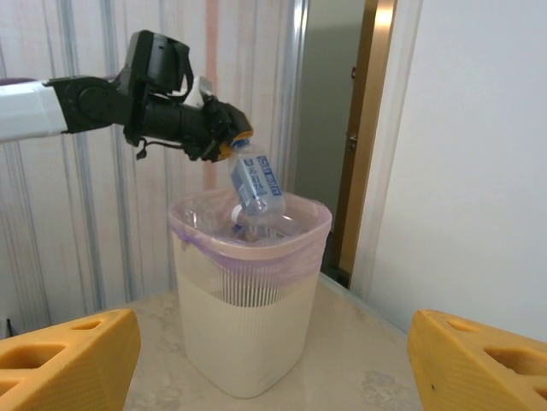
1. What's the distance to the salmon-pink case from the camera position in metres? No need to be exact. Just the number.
not in this picture
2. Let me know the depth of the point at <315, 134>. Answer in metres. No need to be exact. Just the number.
2.78
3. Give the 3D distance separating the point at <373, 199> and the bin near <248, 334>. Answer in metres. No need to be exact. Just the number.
0.52
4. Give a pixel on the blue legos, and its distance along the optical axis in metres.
not in this picture
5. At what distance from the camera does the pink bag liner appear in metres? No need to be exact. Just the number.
0.46
